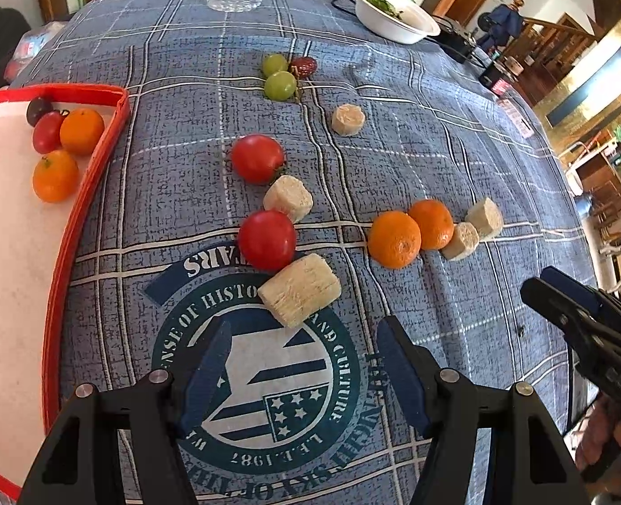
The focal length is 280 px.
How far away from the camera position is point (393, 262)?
0.166 metres

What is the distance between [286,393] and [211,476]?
6.9 centimetres

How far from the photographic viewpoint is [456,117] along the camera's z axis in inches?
11.34

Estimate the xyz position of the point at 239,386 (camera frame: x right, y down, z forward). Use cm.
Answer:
(-3.8, 7.3, 13.4)

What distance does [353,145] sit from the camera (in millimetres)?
213

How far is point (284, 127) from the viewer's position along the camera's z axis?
198mm

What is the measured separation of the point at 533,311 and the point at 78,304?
0.389 meters

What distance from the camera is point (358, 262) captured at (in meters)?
0.178

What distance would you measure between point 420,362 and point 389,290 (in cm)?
9.9

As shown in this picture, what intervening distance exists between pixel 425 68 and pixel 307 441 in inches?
15.77

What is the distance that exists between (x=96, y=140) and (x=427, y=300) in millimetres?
261

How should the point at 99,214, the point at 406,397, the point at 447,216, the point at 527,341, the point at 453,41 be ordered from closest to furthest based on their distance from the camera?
the point at 406,397, the point at 99,214, the point at 447,216, the point at 527,341, the point at 453,41

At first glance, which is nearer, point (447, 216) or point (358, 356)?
point (358, 356)

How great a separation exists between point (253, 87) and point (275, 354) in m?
0.209

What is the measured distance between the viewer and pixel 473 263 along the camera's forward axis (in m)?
0.211

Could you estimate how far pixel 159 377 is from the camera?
2.74 inches

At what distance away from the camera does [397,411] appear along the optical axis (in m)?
0.150

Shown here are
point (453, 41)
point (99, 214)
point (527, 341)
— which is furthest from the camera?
point (453, 41)

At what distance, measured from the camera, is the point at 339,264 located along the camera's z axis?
0.563 ft

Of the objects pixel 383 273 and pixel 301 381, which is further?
pixel 383 273

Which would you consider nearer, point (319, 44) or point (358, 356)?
point (358, 356)

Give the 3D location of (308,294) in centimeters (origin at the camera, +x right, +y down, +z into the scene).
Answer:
(-0.1, 2.1, 13.8)

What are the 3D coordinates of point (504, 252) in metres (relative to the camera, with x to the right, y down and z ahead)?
(0.195, 0.000, 0.228)
